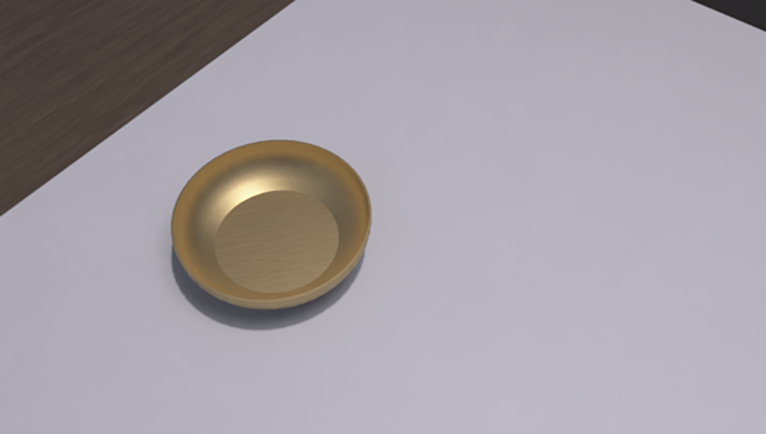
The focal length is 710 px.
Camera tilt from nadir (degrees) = 36 degrees
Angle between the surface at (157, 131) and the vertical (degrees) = 90 degrees
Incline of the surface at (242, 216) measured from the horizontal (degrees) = 0 degrees
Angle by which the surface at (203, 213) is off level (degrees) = 38 degrees
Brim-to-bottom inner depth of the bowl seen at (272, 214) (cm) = 2.9cm
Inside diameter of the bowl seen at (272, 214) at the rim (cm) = 12.8cm
